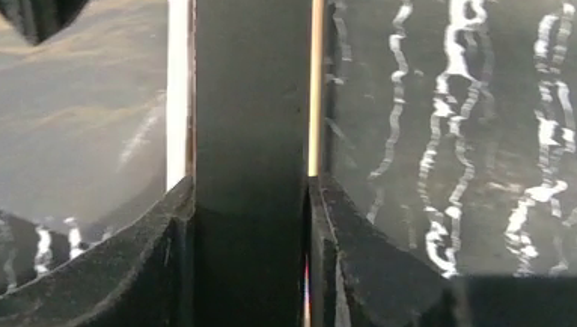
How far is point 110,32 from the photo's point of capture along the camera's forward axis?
493mm

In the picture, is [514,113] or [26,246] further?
[26,246]

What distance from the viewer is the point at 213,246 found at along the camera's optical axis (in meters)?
0.121

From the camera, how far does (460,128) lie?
0.424 m

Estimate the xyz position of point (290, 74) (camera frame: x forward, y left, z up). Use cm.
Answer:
(11.3, 0.0, 1.6)

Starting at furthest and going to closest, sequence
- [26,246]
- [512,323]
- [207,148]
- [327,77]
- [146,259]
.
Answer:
[26,246] → [327,77] → [207,148] → [146,259] → [512,323]

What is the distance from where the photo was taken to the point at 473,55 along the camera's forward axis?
0.409 meters

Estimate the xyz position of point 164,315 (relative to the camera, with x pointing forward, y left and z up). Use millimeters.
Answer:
(96, 18, -22)

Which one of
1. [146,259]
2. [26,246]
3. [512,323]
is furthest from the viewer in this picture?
[26,246]

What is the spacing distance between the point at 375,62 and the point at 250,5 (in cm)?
33.1

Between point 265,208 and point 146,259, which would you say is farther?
point 265,208

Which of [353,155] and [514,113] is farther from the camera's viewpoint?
[353,155]

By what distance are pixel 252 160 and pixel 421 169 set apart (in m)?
0.336

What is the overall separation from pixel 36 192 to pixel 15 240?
0.057 metres

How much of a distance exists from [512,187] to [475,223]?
1.37 inches

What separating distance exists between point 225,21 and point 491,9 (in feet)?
1.074

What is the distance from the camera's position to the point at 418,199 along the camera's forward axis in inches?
17.53

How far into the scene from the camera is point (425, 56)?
1.378 feet

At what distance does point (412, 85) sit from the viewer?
42.8 cm

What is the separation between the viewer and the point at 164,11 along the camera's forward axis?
0.473 metres

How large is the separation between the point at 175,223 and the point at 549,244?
0.365m

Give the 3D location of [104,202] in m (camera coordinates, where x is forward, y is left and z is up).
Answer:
(0.533, 0.149, -0.031)

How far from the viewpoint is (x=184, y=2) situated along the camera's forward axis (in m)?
0.466
